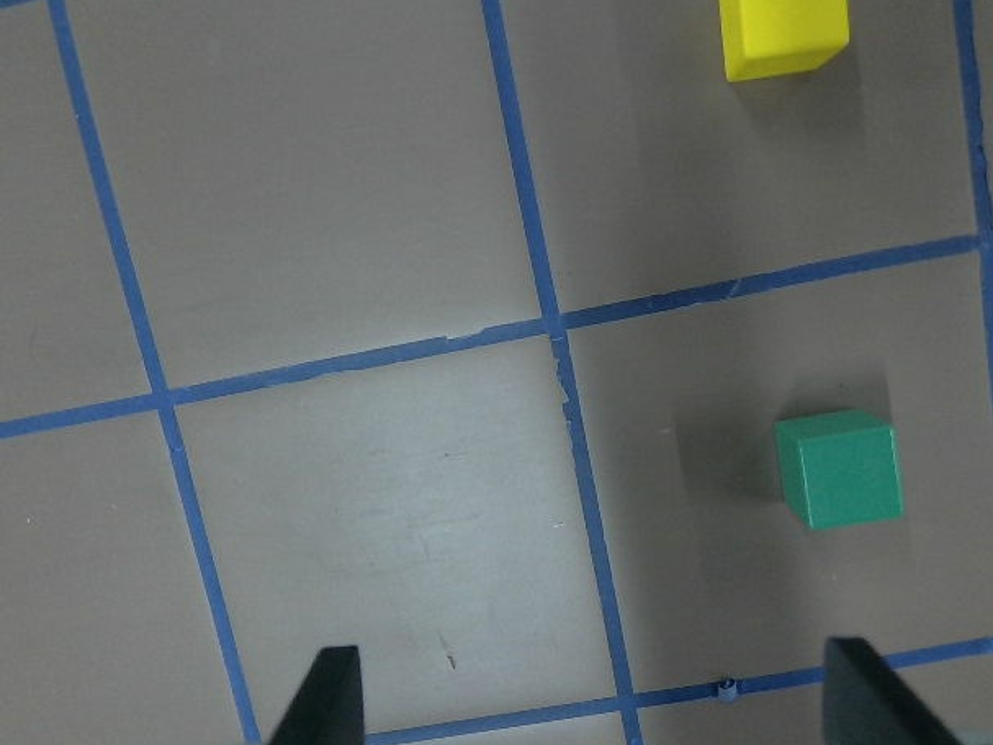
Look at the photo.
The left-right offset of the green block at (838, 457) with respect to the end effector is 14.5 centimeters to the right.
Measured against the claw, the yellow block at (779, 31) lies right.
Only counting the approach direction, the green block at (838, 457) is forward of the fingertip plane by 23.1 centimeters.
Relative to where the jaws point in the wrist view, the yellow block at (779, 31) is 20.1 centimeters up.
